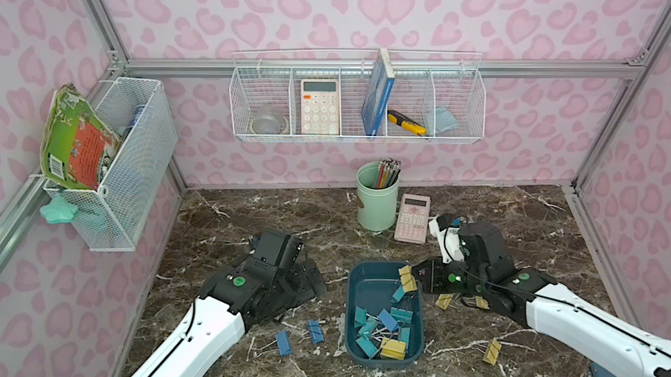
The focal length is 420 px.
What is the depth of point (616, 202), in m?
1.12
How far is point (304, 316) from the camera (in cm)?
97.1
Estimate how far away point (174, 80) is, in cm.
101.4
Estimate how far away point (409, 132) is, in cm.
98.6
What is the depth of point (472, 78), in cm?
96.8
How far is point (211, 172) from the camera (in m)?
1.24
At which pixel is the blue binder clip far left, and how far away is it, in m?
(284, 337), 0.921 m
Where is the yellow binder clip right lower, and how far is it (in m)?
(492, 352), 0.892 m
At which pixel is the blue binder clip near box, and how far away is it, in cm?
(314, 327), 94.0 cm
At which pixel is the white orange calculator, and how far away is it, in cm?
(319, 97), 95.4 cm
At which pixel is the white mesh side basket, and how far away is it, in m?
(112, 216), 0.742 m
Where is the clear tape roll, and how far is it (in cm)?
(261, 125), 98.7 cm
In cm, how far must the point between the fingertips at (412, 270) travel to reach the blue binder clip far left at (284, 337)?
32.5
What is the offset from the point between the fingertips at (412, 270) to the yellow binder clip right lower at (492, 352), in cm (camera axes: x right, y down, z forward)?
17.6, 18.1, 4.6
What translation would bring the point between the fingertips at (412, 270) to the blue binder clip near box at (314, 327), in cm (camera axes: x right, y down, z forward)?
-21.0, 13.8, 9.4
